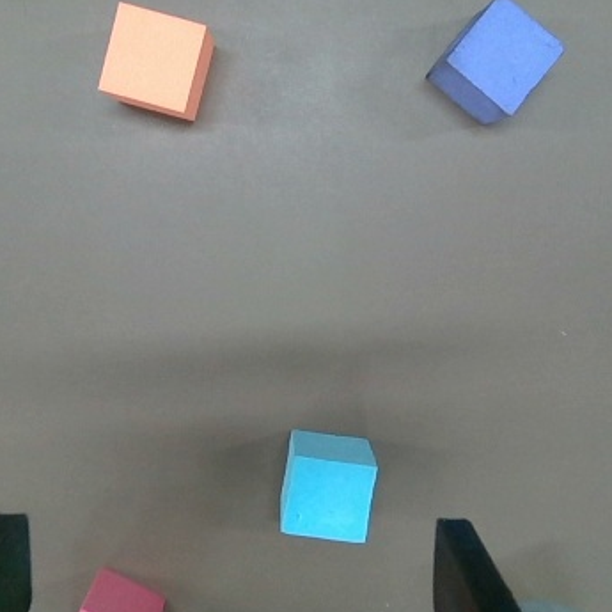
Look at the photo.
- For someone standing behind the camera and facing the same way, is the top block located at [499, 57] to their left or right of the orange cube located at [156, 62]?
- Right.
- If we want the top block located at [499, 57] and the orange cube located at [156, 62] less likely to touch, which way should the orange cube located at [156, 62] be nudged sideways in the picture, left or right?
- Left.
